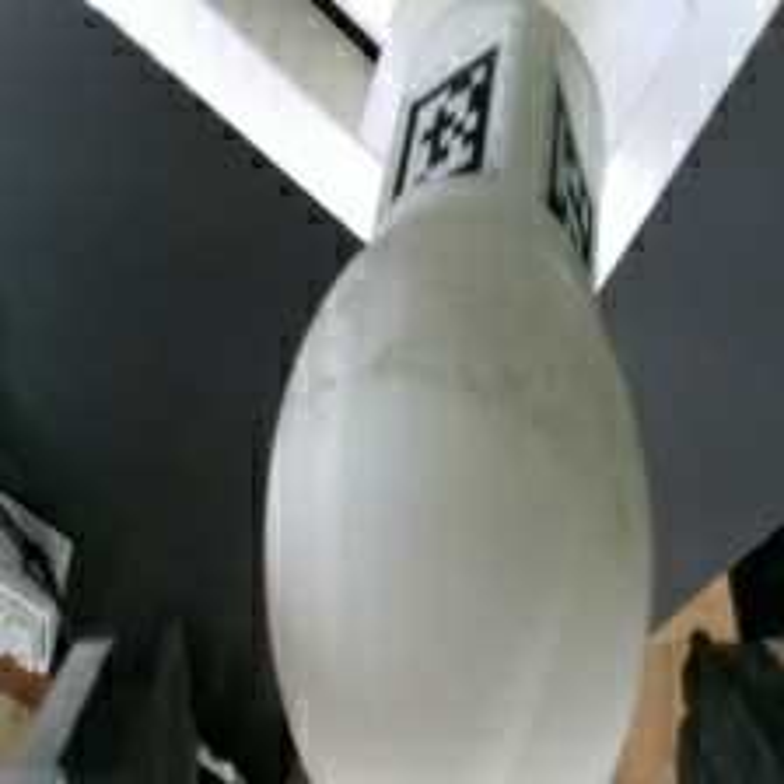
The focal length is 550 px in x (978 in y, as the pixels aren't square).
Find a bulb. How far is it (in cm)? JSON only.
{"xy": [460, 519], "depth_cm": 6.7}
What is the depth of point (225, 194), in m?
0.24
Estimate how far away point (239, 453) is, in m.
0.32
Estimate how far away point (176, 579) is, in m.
0.39
